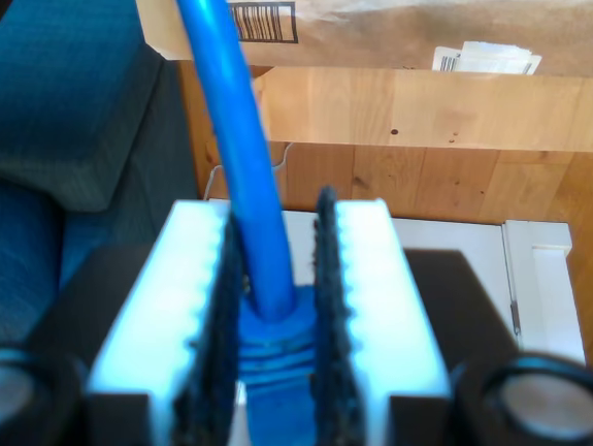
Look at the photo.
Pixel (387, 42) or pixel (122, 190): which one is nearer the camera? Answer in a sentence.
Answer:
Of pixel (122, 190) and pixel (387, 42), the one nearer the lens is pixel (387, 42).
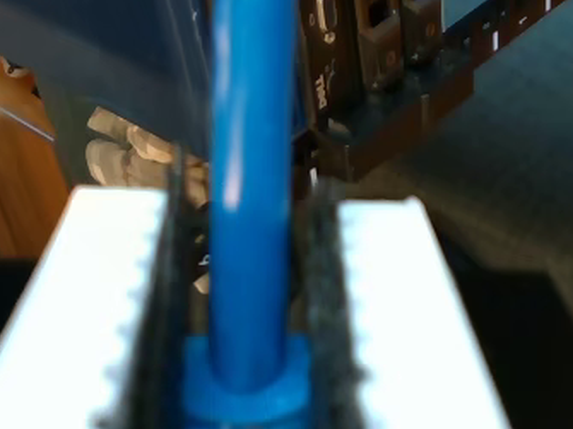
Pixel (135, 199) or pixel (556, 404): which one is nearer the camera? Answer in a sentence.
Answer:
Of pixel (556, 404) and pixel (135, 199), the one nearer the lens is pixel (556, 404).
